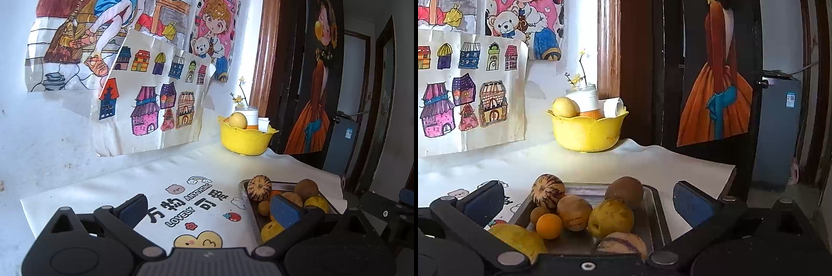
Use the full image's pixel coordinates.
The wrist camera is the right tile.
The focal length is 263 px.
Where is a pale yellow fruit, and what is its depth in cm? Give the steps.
Position in the image: (565, 107)
Endpoints: (551, 107), (578, 107)
Size in the image = 578 - 551 = 27 px
Actual size ≈ 6.2 cm
Depth = focal length * actual size / size in the image = 263 * 6.2 / 27 = 60.4 cm
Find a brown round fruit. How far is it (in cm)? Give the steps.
Position in the image: (625, 191)
Endpoints: (609, 185), (643, 196)
Size in the image = sqrt((643 - 609)^2 + (196 - 185)^2) = 36 px
Actual size ≈ 5.1 cm
Depth = focal length * actual size / size in the image = 263 * 5.1 / 36 = 37.3 cm
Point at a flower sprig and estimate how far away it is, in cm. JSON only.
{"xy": [576, 80], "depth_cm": 70.8}
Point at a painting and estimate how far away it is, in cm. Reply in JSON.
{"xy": [714, 74], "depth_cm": 102.0}
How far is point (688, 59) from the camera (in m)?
0.934
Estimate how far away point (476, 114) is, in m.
0.543
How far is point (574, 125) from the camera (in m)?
0.597
